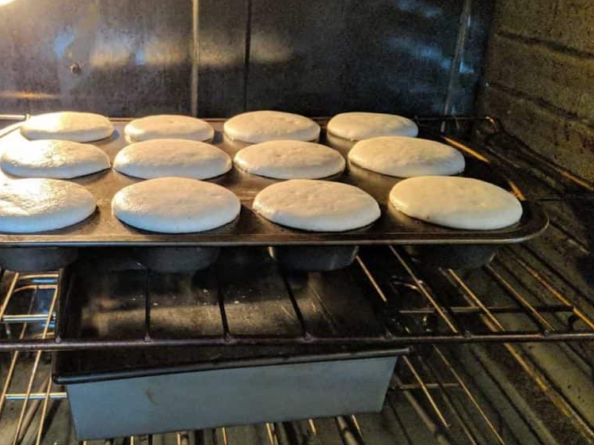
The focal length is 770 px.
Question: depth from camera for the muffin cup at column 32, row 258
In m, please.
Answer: 0.46m

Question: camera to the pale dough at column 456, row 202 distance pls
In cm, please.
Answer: 48cm

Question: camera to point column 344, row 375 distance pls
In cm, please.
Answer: 50cm

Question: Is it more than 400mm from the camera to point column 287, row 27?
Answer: yep

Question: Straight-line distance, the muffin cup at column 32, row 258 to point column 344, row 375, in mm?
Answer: 214mm

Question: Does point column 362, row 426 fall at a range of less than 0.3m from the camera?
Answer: nope

